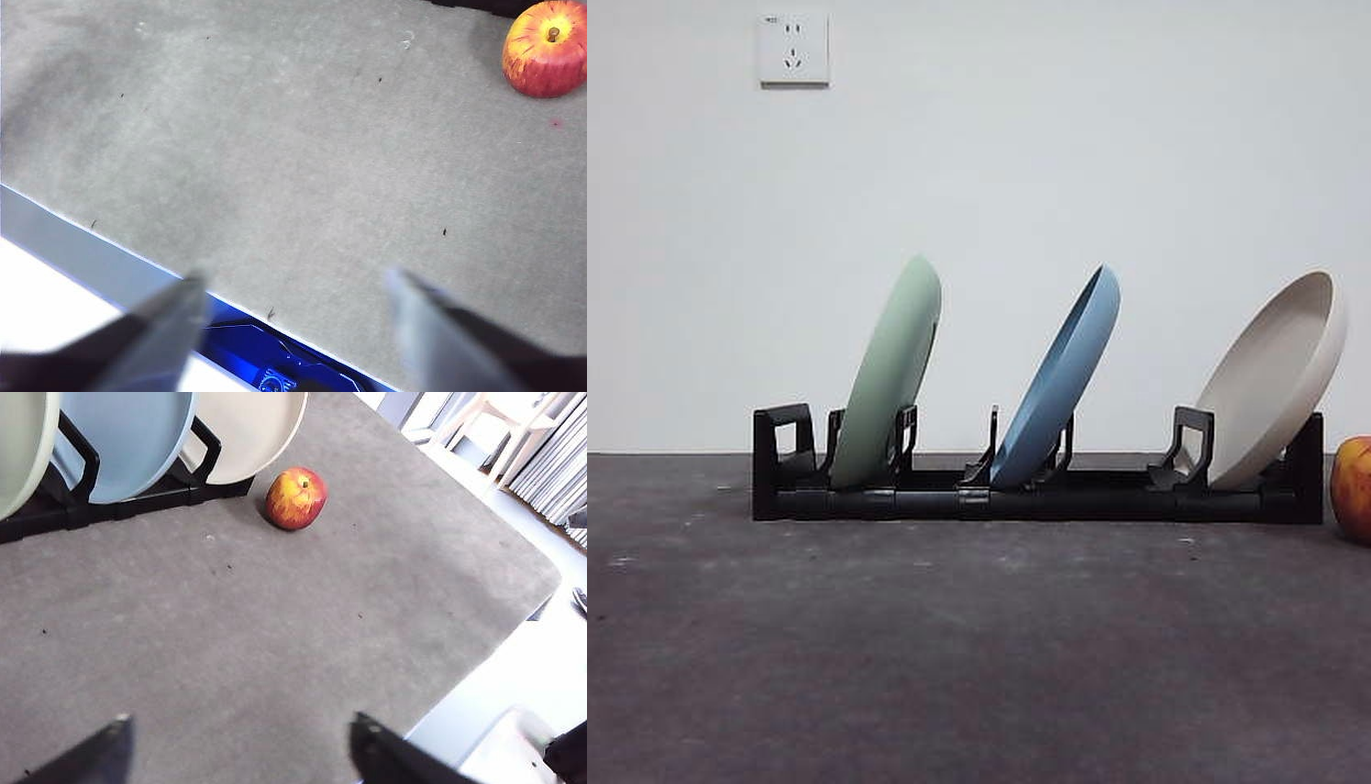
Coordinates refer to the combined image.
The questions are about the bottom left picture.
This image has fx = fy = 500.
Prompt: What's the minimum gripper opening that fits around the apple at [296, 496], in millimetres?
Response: approx. 68 millimetres

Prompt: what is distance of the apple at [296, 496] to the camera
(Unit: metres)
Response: approx. 0.591 metres

